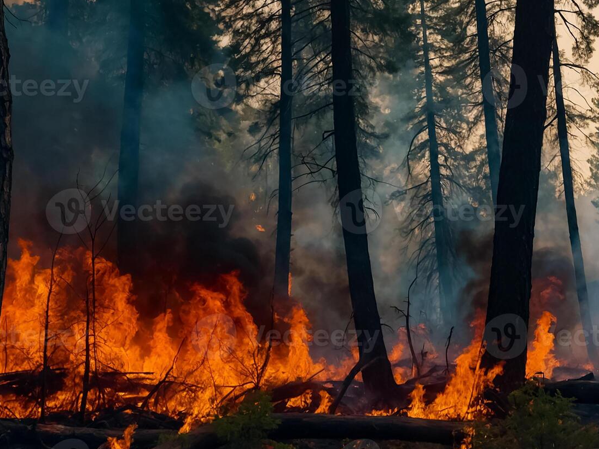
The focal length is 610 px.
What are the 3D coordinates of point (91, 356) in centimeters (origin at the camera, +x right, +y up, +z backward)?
(-311, -198, -926)

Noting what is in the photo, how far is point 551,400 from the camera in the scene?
6.45 metres

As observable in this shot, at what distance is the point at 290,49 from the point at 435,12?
404 inches

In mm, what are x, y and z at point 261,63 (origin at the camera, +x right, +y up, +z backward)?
(-1042, 4482, -17148)

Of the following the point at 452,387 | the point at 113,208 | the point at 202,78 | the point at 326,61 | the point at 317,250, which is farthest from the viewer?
the point at 317,250

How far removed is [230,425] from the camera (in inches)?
233

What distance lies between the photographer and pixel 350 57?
10719mm

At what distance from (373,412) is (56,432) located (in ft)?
14.1

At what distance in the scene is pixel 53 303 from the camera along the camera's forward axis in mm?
10389

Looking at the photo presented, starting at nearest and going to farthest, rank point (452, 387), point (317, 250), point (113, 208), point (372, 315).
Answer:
point (452, 387) < point (372, 315) < point (113, 208) < point (317, 250)

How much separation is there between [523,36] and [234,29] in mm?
10237

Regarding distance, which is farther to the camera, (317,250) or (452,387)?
(317,250)

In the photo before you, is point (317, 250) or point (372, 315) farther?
point (317, 250)

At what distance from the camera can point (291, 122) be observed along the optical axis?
20.0 metres

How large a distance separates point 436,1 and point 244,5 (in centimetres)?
1191

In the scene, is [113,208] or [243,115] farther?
[243,115]

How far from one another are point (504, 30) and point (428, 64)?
22.1 feet

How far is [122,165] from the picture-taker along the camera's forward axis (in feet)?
58.5

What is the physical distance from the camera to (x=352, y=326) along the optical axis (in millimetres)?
23956

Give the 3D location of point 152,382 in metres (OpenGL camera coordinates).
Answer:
(-2.33, -2.51, -9.84)

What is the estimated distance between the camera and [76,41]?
23.7 m

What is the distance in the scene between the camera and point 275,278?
16.1 m

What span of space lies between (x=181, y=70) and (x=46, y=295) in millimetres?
11596
